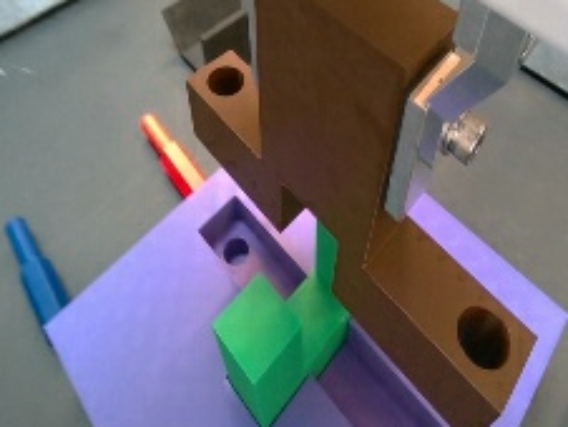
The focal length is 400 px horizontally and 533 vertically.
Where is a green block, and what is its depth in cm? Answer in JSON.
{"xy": [260, 337], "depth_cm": 17.7}
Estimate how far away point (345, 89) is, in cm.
12.2
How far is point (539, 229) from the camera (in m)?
0.337
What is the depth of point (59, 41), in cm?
46.6
